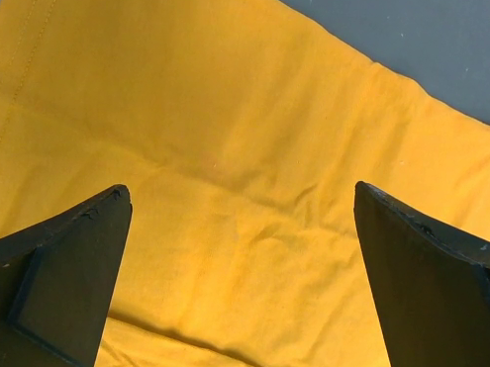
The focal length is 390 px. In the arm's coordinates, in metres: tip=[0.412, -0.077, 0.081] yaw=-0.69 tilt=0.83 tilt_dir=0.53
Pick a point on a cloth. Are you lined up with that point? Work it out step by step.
Cloth: at (135, 66)
Where the gripper would land if it went straight down: (202, 169)
Offset right in the image: about -0.033 m
Offset up in the image: about 0.054 m
Image right, in the arm's axes = (cos(yaw), sin(yaw)) = (cos(-0.69), sin(-0.69)) = (0.771, -0.637)
Image up, in the arm's axes = (-sin(yaw), cos(yaw)) = (0.637, 0.771)
Move = offset right * image right + offset up * image up = -0.033 * (0.771, -0.637) + 0.054 * (0.637, 0.771) = (0.009, 0.063) m
New position = tip + move = (0.412, -0.077) + (0.009, 0.063) = (0.421, -0.014) m
Distance to move = sqrt(0.009^2 + 0.063^2) = 0.064 m
Lined up (within 0.02 m)? 0.064 >= 0.02, so no
